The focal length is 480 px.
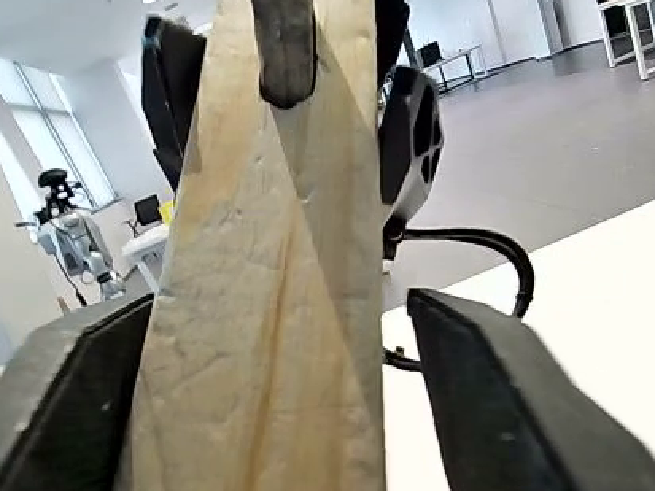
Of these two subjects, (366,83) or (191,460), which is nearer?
(191,460)

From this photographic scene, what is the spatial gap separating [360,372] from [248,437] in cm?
2.0

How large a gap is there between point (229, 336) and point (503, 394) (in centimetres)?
4.2

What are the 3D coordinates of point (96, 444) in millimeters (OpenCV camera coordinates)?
(-32, 28, 63)

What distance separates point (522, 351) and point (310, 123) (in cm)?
5.6

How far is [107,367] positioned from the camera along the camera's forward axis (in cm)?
6.9

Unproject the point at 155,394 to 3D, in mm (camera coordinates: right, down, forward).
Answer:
(-27, 24, 74)

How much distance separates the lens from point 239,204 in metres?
0.090

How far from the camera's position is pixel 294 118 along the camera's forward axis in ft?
0.316

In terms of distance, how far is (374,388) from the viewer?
7.5cm

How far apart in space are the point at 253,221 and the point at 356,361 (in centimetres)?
3.1

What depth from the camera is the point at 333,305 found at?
0.081 meters

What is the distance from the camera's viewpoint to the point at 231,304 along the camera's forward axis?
0.264 feet

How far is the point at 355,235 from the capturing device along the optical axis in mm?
86

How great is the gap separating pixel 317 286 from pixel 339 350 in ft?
0.038

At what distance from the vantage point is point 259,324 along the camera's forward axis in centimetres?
7.9

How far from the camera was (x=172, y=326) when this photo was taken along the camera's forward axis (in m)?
0.079

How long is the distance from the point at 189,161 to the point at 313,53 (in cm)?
3.2

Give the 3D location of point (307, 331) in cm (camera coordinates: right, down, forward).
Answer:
(-0.3, 1.4, 7.9)

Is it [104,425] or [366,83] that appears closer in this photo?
[104,425]
